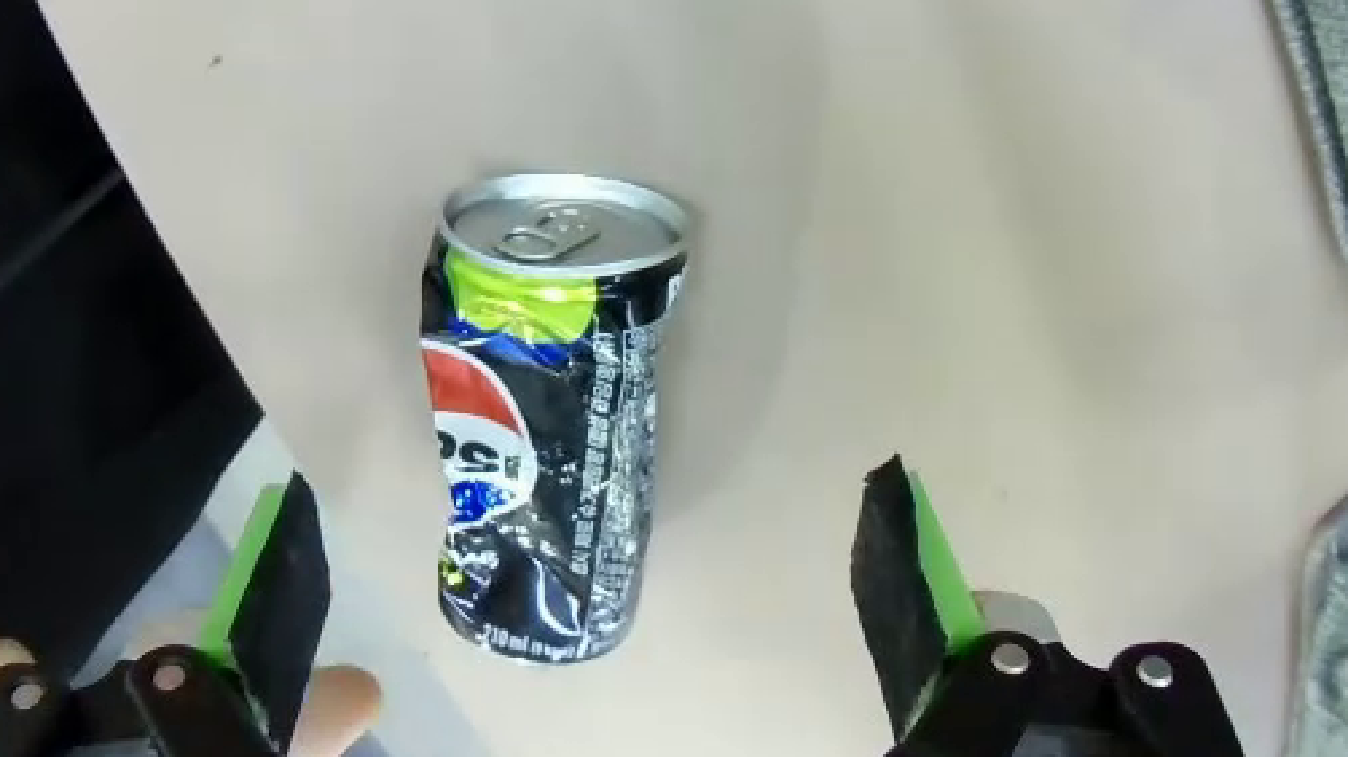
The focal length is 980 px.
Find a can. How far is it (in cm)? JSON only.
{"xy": [557, 269], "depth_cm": 17.3}
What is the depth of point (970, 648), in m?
0.094
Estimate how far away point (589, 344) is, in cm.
17.9
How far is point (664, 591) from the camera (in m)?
0.260
